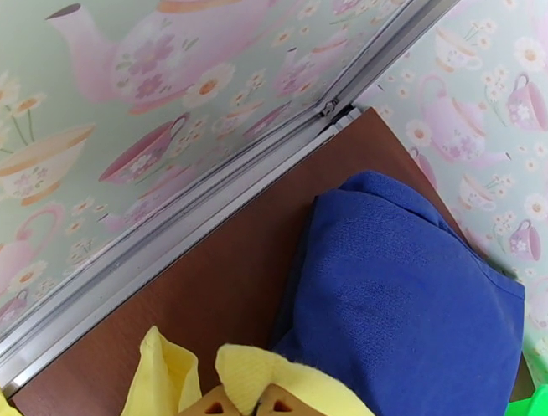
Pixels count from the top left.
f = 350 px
How far away from the viewer does pixel <242, 75> sit, in cm? No need to be exact. Format: JSON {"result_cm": 22}
Need depth of pixel <136, 244> from the camera. Answer in cm. No need to be exact. Format: JSON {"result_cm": 33}
Check which of pixel <89, 364> and pixel <490, 201> is farther from the camera. Format: JSON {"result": "pixel <490, 201>"}
Tell me the distance from the viewpoint to pixel <529, 165>. Answer in cm. No need to be exact. Format: JSON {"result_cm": 33}
What's the depth of pixel <290, 172> in this frame, in cm? No need to be exact. Format: JSON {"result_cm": 38}
How much distance separates the camera from pixel <467, 285>, in cm? No need to be exact. Format: JSON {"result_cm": 33}
Give me the direct distance from pixel <242, 75> to pixel <290, 172>. Answer in cm. No need to be exact. Format: JSON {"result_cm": 17}
